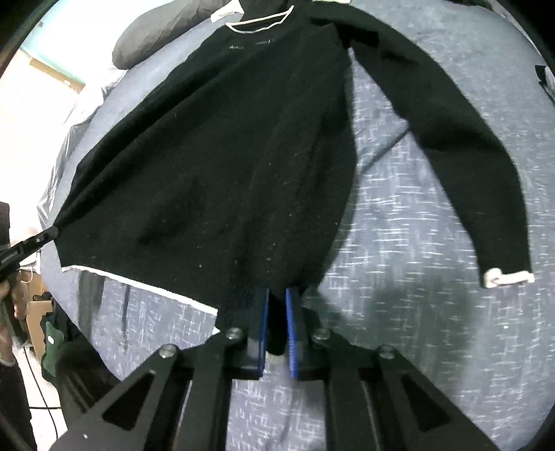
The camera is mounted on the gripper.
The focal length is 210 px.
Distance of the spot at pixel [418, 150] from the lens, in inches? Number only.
5.8
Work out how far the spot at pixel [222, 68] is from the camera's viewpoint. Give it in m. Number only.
0.239
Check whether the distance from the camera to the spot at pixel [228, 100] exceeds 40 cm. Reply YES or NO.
NO
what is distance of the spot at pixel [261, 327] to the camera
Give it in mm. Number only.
92
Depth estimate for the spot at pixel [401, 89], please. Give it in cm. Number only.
14.8
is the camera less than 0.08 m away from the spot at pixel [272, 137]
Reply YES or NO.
NO
